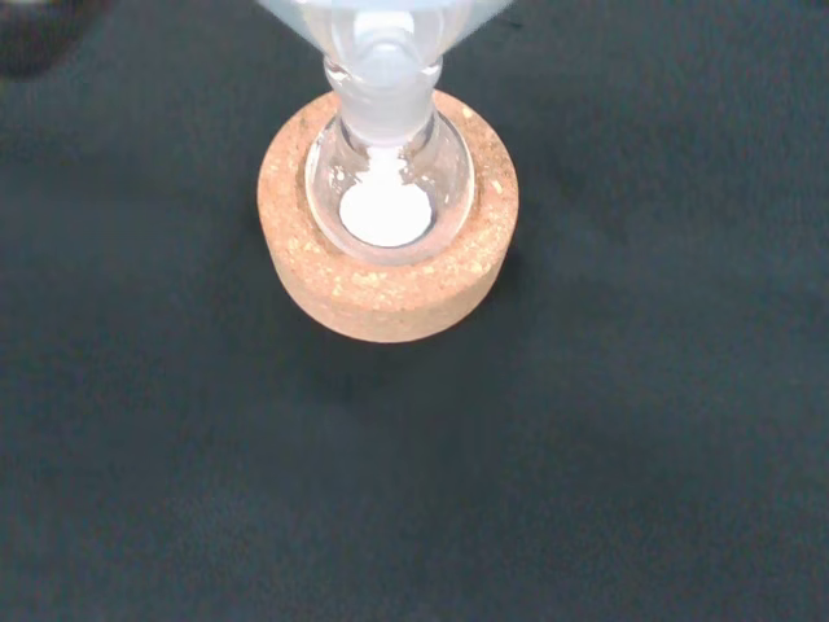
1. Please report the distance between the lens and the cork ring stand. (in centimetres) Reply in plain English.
About 22.9 centimeters from the camera.
